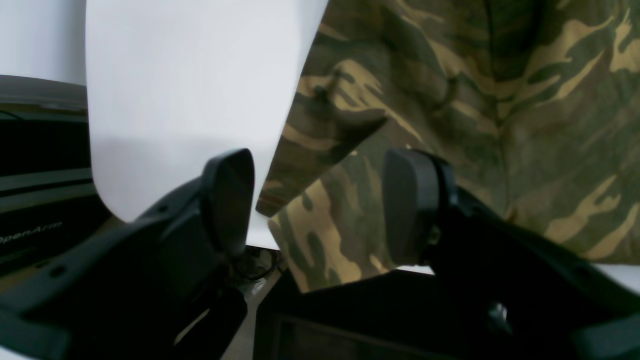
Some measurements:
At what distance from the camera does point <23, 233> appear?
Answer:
30.7 in
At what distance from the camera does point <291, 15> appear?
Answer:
7.7 in
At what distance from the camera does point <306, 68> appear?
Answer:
7.6 in
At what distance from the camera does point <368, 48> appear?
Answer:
7.2 in
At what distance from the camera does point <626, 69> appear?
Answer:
6.0 in
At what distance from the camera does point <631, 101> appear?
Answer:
6.0 in
